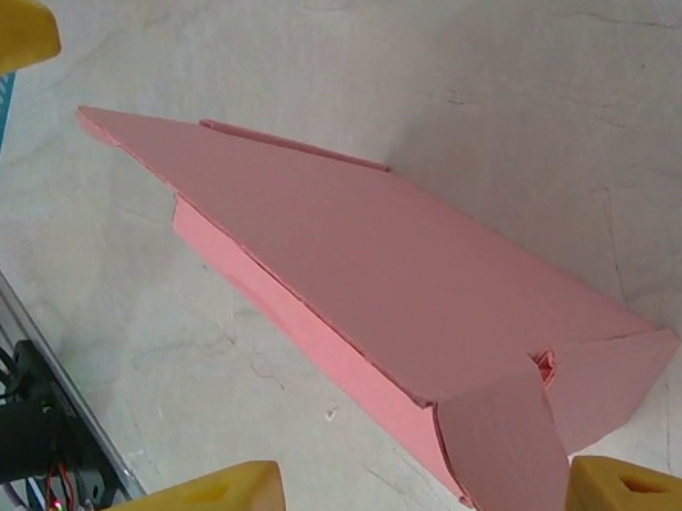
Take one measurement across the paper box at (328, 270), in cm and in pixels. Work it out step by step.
True size ≈ 18.8 cm
Edge pixels: (80, 116), (598, 438)
Size in the image = √((598 - 80)² + (438 - 116)²) = 610 px
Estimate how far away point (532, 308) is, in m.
0.164
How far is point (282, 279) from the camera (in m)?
0.117
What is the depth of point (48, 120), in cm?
53.5
